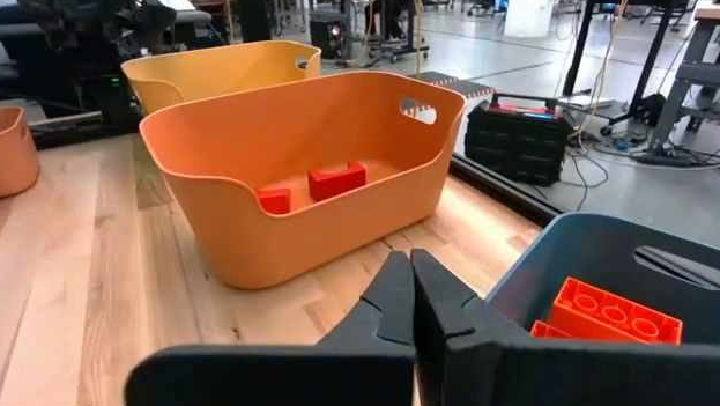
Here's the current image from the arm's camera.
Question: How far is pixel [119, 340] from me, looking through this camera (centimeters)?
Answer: 27.4 centimeters

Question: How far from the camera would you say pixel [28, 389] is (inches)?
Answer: 9.6 inches

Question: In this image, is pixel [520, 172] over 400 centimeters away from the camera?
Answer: no

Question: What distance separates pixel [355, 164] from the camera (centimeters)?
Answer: 44.1 centimeters

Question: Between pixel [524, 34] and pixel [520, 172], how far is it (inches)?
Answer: 158.4 inches

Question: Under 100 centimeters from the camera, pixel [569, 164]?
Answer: no

